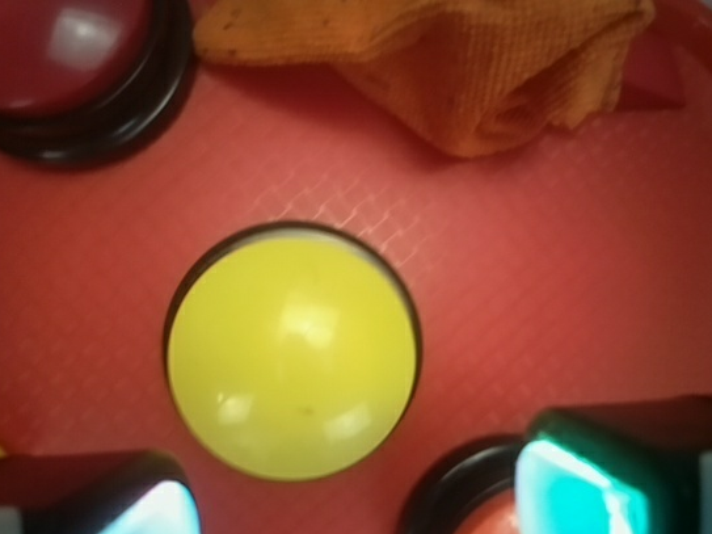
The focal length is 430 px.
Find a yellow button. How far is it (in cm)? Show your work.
Location: (293, 344)
Edges: (292, 227), (292, 479)
Size in the image = 479 - 227 = 252 px
Actual size ≈ 7.3 cm
Distance = focal length × actual size / size in the image = 430 × 7.3 / 252 = 12.5 cm
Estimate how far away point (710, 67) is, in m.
0.177
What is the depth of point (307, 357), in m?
0.121
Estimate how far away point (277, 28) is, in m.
0.124
